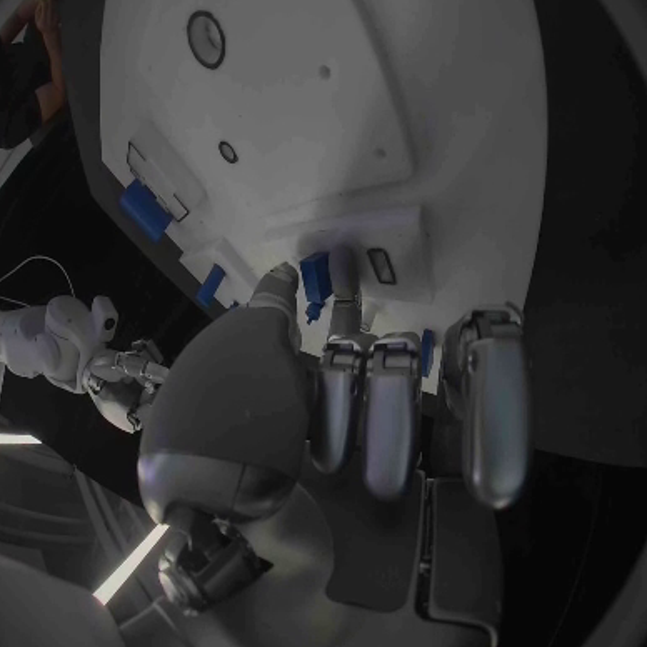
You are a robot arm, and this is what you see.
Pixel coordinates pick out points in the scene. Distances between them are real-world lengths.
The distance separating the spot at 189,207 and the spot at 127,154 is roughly 7.2 cm.
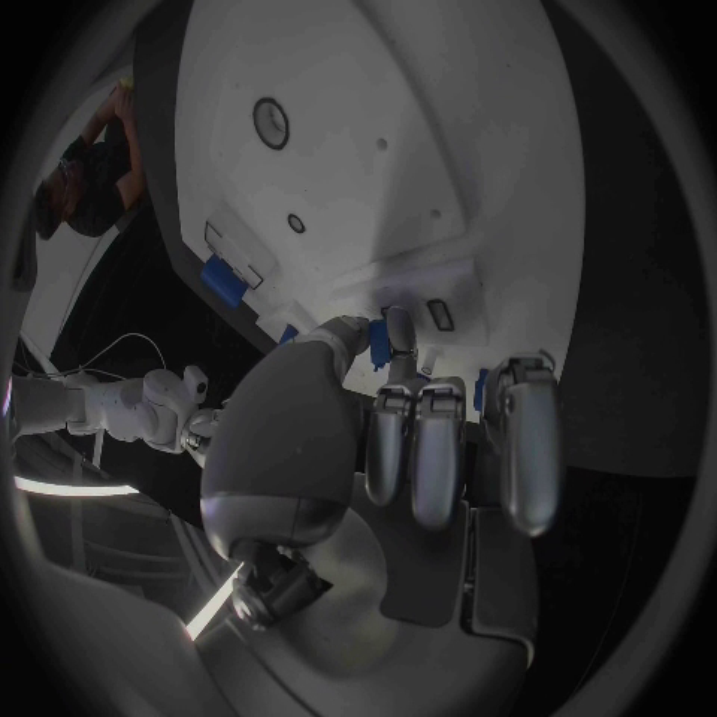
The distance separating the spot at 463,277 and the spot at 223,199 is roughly 18.8 cm.
